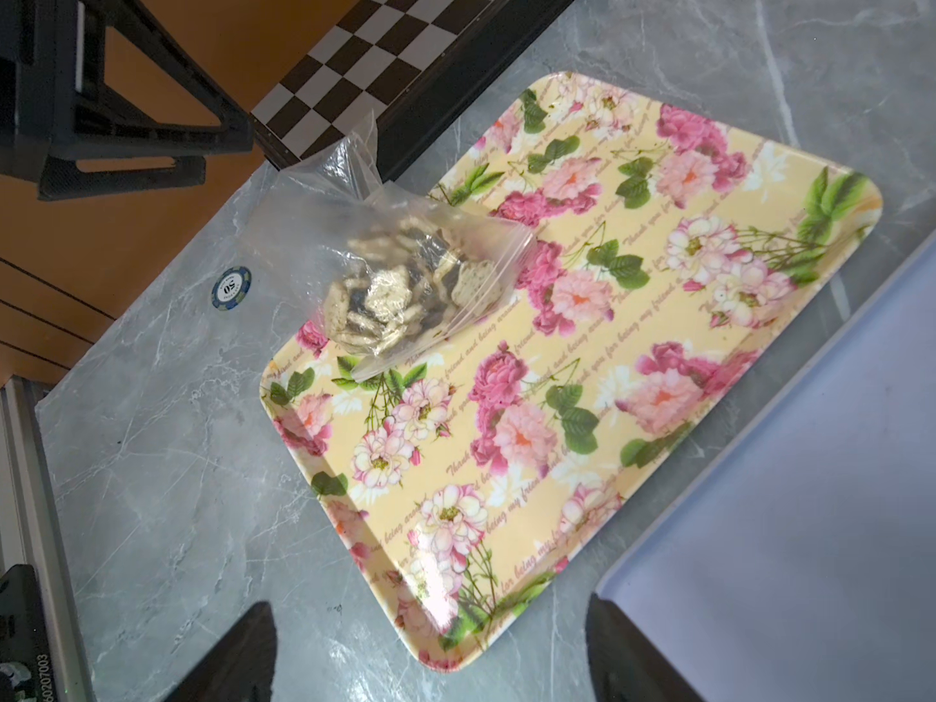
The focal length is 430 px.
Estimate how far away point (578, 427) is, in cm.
21.9
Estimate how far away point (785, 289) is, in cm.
20.7
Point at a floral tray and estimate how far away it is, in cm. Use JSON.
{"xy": [468, 463], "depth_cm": 23.3}
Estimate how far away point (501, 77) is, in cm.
34.1
